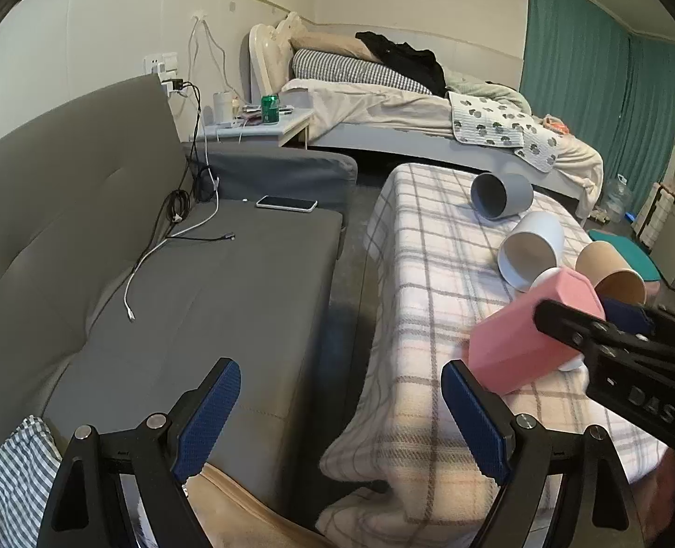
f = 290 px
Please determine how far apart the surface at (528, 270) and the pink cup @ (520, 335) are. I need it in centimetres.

Approx. 16.1 cm.

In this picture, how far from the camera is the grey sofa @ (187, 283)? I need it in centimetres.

Approx. 54.0 cm.

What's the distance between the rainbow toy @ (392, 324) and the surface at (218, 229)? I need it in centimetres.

Rainbow toy not found.

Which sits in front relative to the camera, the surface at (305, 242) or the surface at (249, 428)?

The surface at (249, 428).

